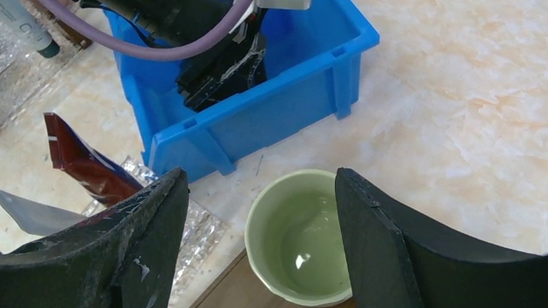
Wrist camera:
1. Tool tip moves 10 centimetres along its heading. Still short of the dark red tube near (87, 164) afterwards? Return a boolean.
false
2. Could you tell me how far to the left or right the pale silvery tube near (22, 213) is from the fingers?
15.7 centimetres to the left
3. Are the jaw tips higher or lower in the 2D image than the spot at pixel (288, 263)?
higher
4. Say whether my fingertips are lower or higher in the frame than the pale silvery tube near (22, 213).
higher
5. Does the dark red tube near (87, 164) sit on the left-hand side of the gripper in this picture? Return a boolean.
true
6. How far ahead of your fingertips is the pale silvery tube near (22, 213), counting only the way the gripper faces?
about 3.0 centimetres
